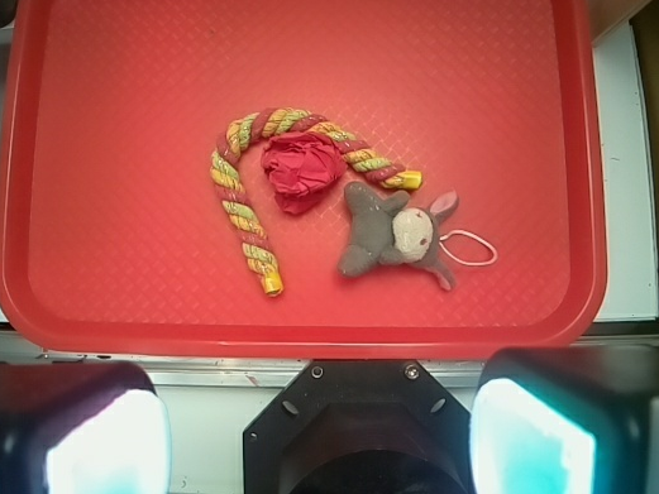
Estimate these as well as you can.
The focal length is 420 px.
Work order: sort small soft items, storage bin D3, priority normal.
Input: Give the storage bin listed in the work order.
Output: Bin D3
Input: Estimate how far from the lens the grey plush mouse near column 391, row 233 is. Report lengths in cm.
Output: 26.5 centimetres.
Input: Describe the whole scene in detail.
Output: A red tray with a textured surface holds a twisted rope in red, yellow and green, a crumpled piece of red paper and a small grey plush animal with pink inner ears and a loop of string. The rope curves around the paper, and the plush lies to the lower right of it. At the bottom edge are dark gripper parts, with bright whitish-teal glare on both sides.
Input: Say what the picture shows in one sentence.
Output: A view from above of a red tray holding a colourful twisted rope, a crumpled red paper and a small grey plush animal, with parts of a gripper at the bottom edge.
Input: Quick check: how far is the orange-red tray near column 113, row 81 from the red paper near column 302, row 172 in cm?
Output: 16.2 centimetres.
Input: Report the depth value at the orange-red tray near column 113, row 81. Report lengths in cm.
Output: 28.8 centimetres.
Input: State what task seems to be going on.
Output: A gripper seems to be positioned to pick small objects from a tray.
